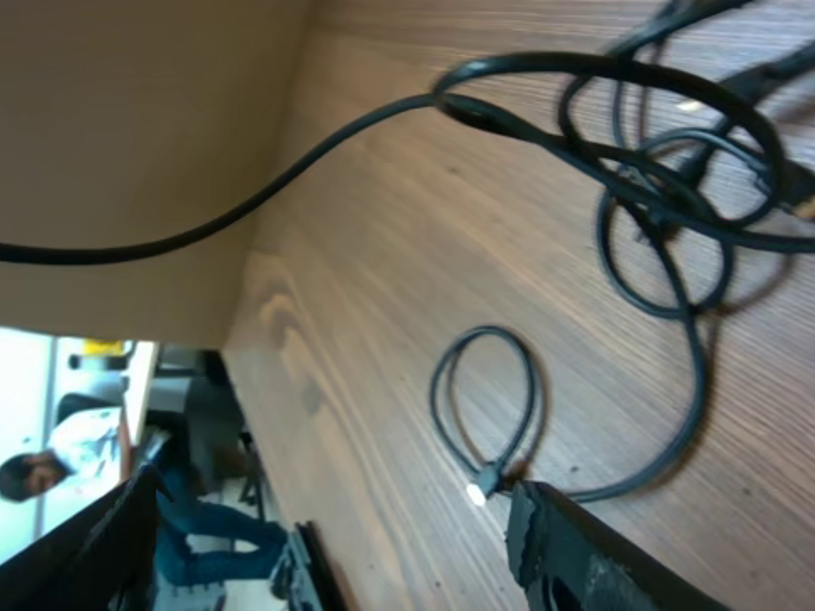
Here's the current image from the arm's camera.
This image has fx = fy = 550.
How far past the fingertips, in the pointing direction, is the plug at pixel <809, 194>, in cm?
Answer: about 15.1 cm
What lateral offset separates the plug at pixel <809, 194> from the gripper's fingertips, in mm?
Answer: right 190 mm
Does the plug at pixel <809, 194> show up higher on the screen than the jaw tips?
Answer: yes
